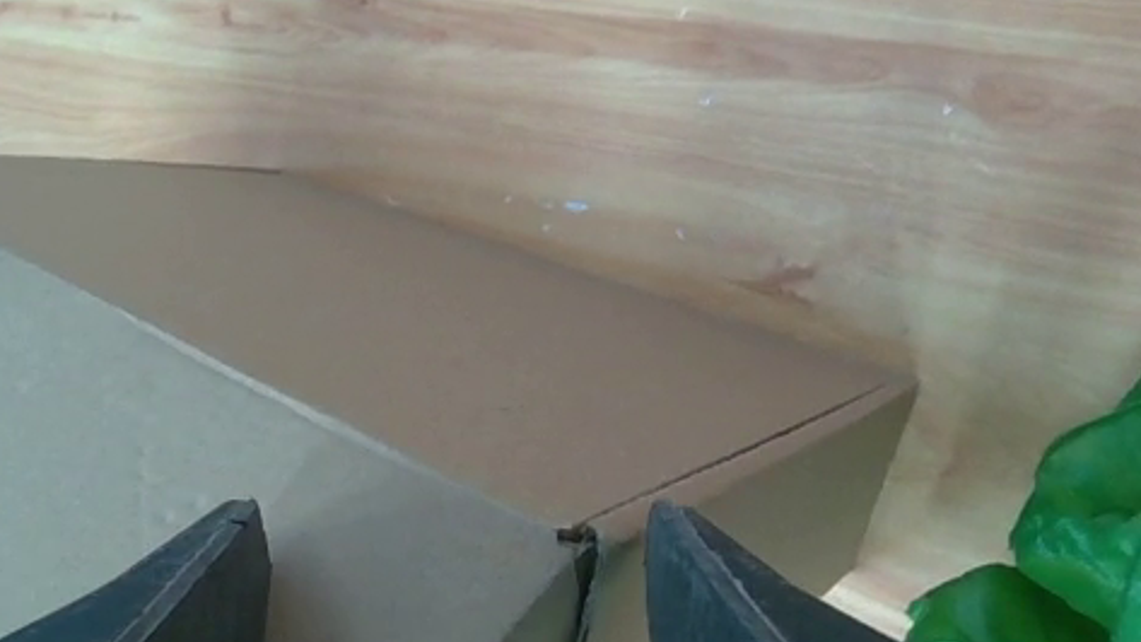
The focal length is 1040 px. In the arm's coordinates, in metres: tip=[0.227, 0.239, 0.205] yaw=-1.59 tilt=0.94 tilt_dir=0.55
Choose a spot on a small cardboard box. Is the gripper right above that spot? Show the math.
Small cardboard box: at (42, 348)
Going straight down, the gripper lands at: (414, 527)
Offset right in the image ~ -0.085 m
Offset up in the image ~ 0.022 m
Image right, in the arm's axes = (cos(yaw), sin(yaw)) = (cos(-1.59), sin(-1.59)) = (-0.019, -1.000)
Image up, in the arm's axes = (-sin(yaw), cos(yaw)) = (1.000, -0.019)
Move = offset right * image right + offset up * image up = -0.085 * (-0.019, -1.000) + 0.022 * (1.000, -0.019) = (0.024, 0.085) m
Goal = tip + move = (0.227, 0.239) + (0.024, 0.085) = (0.251, 0.324) m
Distance to move = sqrt(0.024**2 + 0.085**2) = 0.088 m
Lined up (within 0.02 m)? 0.088 >= 0.02, so no
